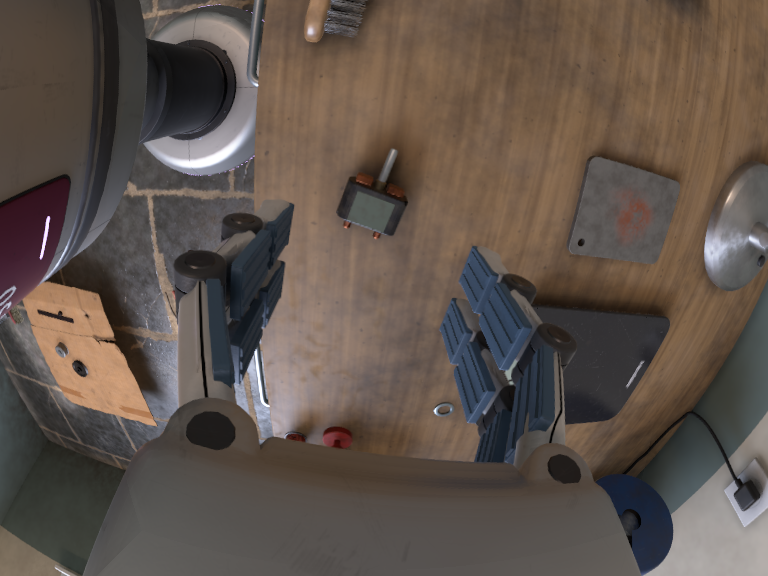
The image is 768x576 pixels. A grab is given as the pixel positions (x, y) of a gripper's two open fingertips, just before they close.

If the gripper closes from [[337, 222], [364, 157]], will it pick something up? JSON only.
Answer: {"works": true}

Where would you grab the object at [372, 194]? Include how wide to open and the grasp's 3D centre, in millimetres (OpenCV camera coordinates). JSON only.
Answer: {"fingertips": [[322, 177], [427, 205]], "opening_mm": 82, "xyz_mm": [-6, -73, 261]}

